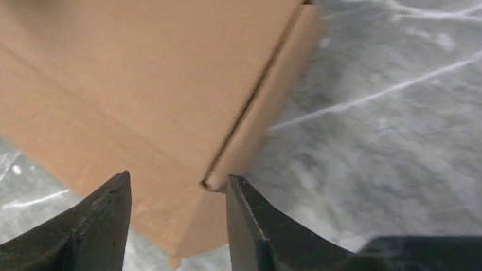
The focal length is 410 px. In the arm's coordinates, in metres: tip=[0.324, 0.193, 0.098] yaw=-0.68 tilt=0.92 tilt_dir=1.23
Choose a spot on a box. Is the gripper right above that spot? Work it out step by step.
Box: pixel (130, 46)
Going straight down, the gripper lands at: (214, 173)
Error right in the picture: about -0.042 m
Error up in the picture: about 0.058 m
Picture right, in the arm's axes = (cos(yaw), sin(yaw)) = (cos(-0.68), sin(-0.68)) = (0.778, -0.629)
Picture up, in the arm's axes = (-sin(yaw), cos(yaw)) = (0.629, 0.778)
Move = error right * picture right + error up * picture up = -0.042 * (0.778, -0.629) + 0.058 * (0.629, 0.778) = (0.004, 0.072) m
New position = tip + move = (0.324, 0.193) + (0.004, 0.072) = (0.328, 0.265) m
Length of the move = sqrt(0.004^2 + 0.072^2) = 0.072 m
Lined up (within 0.02 m)? 0.072 >= 0.02, so no
